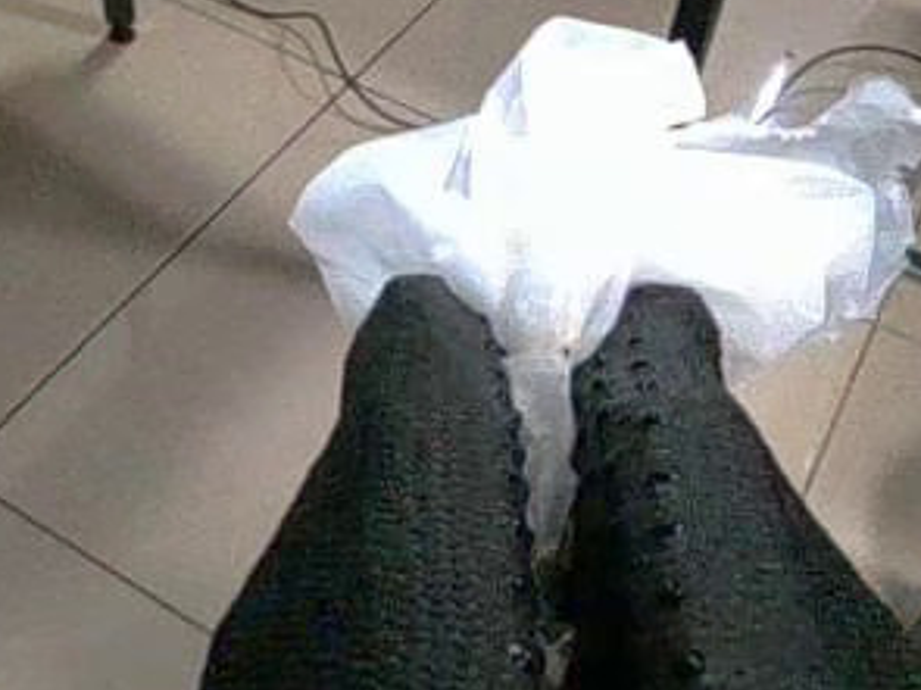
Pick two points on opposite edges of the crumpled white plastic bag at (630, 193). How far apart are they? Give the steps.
True size ≈ 3.1 cm
Edges: (523, 47), (758, 366)
Size in the image = √((758 − 523)² + (366 − 47)²) = 396 px
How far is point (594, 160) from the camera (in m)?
0.092
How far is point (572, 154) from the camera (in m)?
0.092
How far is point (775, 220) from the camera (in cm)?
9.5
